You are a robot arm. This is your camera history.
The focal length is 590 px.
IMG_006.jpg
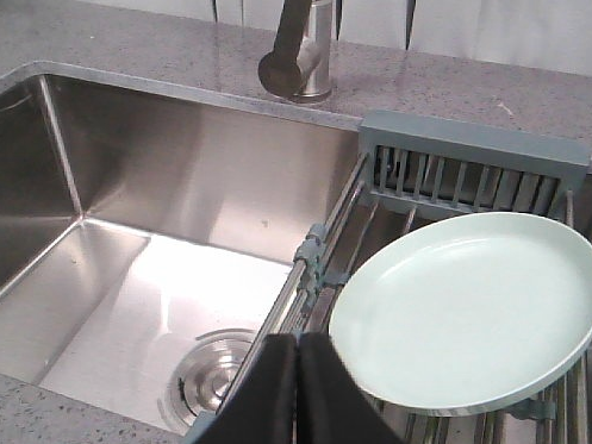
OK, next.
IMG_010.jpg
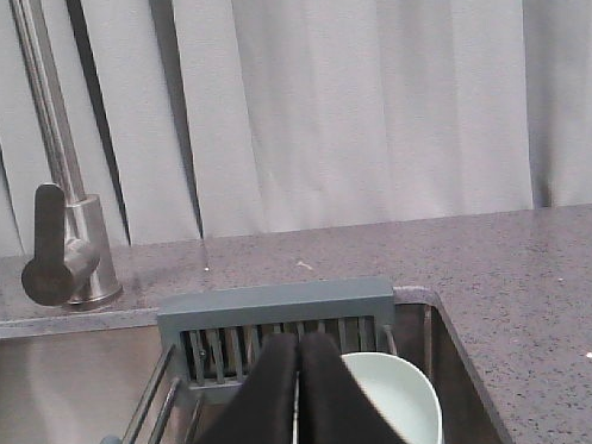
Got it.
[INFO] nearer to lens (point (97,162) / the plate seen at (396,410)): plate seen at (396,410)
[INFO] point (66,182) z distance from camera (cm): 49
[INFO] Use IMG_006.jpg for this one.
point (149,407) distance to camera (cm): 55
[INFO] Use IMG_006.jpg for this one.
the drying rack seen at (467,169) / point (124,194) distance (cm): 40
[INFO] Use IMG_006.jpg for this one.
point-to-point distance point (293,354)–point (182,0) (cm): 71
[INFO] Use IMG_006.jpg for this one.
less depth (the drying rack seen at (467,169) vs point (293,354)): point (293,354)
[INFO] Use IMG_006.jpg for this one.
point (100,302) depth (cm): 64
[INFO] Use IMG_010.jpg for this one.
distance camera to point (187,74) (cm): 59
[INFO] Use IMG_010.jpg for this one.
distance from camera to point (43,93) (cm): 46
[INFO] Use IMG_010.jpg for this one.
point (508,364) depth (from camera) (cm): 36
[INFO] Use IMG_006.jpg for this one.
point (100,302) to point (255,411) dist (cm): 60
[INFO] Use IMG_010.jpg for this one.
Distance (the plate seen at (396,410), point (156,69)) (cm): 42
